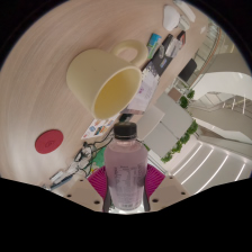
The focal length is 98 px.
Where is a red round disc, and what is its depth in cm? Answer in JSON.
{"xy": [49, 141], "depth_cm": 18.2}
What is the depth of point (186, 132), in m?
2.689
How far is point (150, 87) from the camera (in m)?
0.405
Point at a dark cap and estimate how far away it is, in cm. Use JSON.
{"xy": [126, 131], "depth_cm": 9.9}
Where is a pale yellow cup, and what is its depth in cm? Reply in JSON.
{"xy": [103, 81], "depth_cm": 9.3}
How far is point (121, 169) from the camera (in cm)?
9.4
